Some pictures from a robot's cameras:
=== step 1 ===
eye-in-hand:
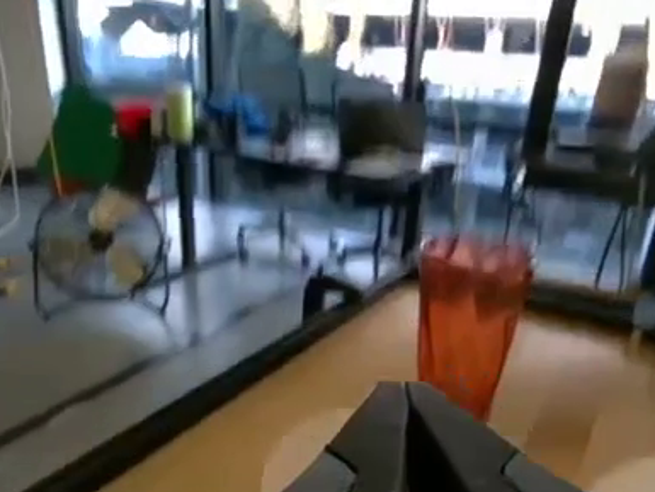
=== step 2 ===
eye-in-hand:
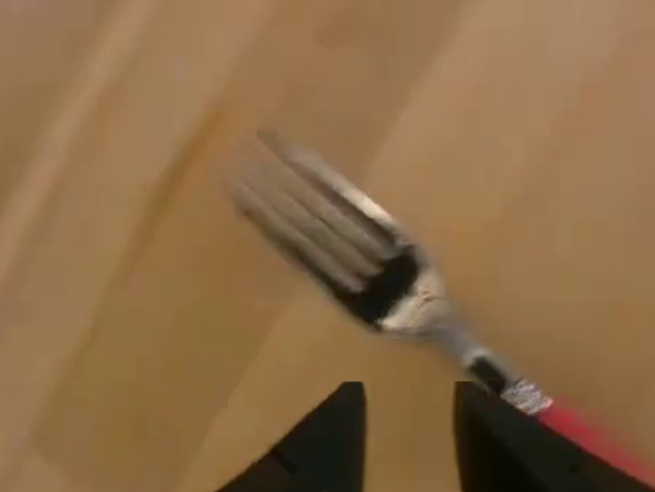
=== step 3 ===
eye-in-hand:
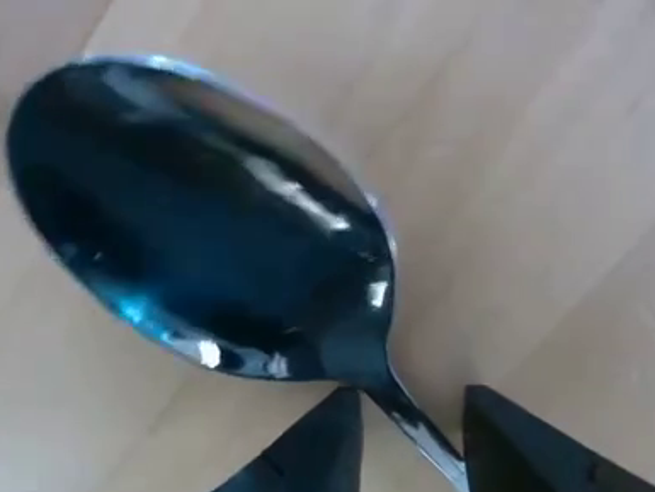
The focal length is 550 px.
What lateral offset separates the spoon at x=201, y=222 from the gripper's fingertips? 3.2 cm to the left.
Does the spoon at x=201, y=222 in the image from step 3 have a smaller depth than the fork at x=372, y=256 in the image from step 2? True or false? True.
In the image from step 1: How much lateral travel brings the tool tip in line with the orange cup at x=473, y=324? 9.1 cm to the right.
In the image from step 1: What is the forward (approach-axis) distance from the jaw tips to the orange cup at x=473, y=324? 30.3 cm.
